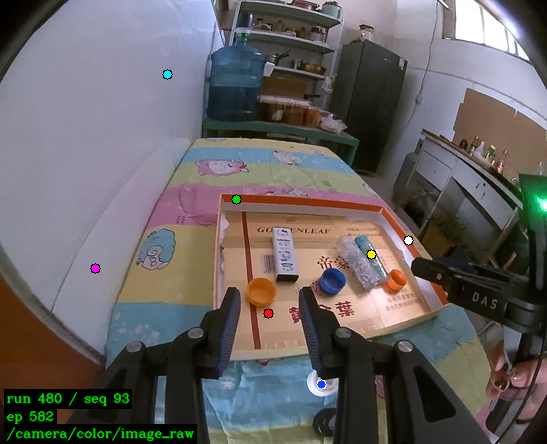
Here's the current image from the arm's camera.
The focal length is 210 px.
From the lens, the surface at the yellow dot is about 10.7 inches away.
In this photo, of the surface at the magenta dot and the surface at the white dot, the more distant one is the surface at the white dot.
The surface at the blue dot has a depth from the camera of 5.6 inches.
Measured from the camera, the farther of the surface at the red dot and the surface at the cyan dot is the surface at the cyan dot.
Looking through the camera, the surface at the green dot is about 12.1 inches away.
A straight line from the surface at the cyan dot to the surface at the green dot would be 11.7 inches long.
